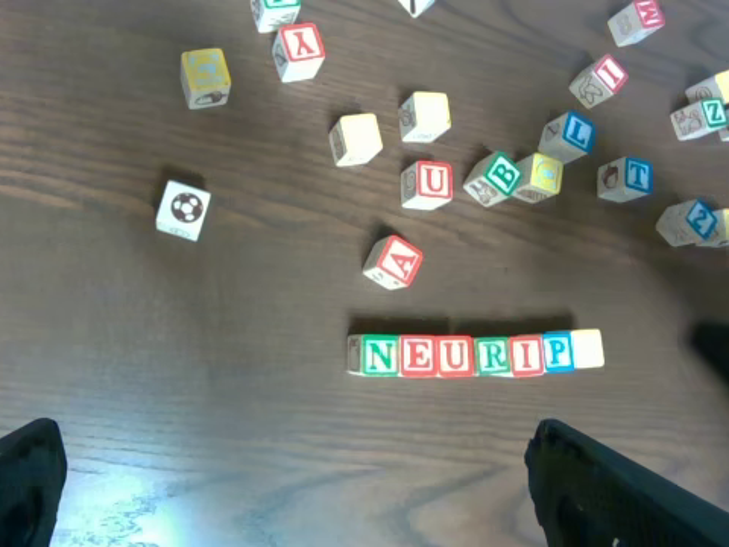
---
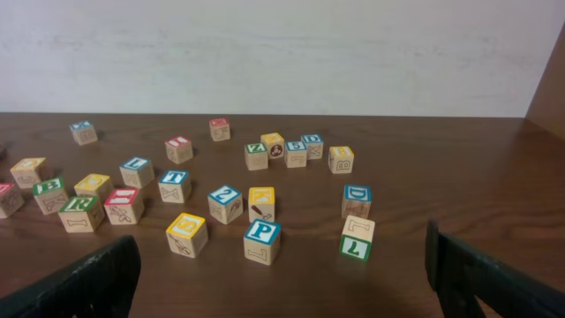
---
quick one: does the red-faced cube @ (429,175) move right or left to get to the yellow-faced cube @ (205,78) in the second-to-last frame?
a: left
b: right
a

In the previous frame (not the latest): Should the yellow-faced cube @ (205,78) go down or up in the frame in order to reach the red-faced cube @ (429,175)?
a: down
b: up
a

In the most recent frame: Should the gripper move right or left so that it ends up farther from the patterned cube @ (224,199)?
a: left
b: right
b

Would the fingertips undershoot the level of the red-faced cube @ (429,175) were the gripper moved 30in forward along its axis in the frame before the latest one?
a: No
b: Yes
a

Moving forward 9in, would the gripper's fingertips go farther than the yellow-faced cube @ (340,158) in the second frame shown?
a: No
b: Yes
a

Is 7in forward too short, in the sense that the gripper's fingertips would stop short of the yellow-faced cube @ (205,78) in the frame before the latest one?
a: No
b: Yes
b

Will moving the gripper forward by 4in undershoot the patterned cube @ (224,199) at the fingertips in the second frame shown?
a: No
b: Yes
b

